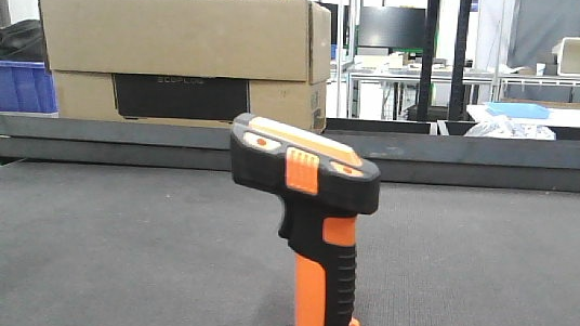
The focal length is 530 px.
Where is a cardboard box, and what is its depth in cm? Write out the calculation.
Location: (149, 59)
Edge pixels: (48, 56), (329, 65)
Size in pixels = √((329 - 48)² + (65 - 56)²) = 281 px
Physical size ≈ 50.3 cm
Depth = focal length × physical size / size in pixels = 530 × 50.3 / 281 = 94.9 cm
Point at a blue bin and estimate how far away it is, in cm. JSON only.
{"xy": [27, 91], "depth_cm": 166.1}
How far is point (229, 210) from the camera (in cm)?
76.4
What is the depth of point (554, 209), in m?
0.805
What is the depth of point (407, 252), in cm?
63.5
